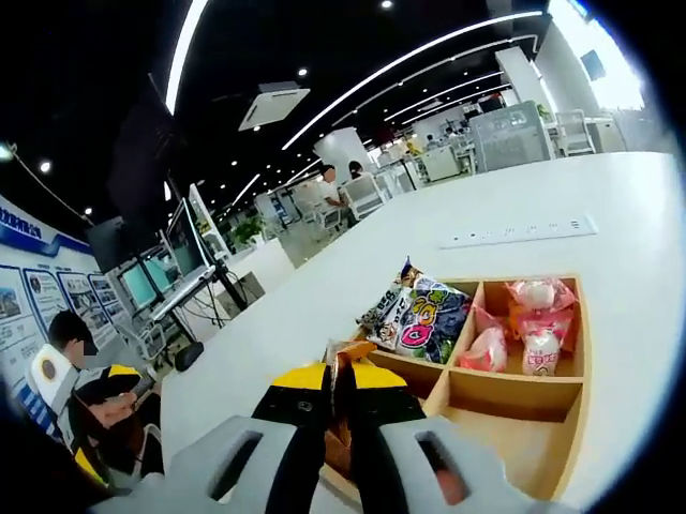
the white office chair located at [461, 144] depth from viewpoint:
414.3cm
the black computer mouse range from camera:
40.7cm
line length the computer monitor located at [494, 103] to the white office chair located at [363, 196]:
442.0cm
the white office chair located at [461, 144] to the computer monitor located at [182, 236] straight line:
553.0cm
